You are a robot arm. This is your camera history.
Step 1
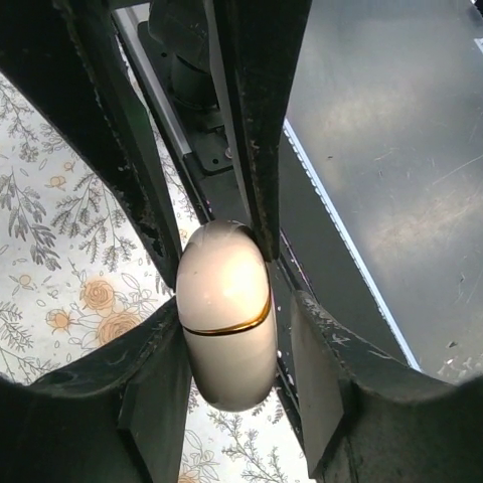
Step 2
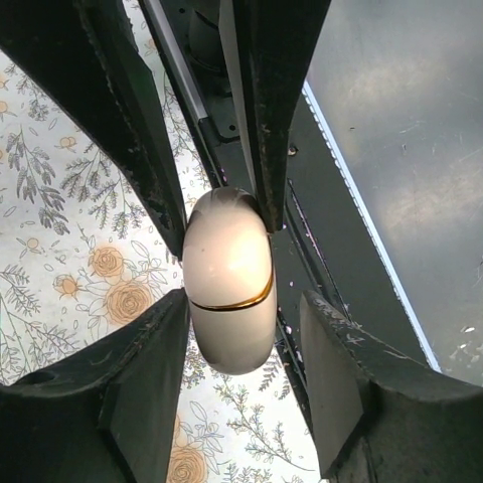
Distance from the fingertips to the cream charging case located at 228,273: 4.7 cm.
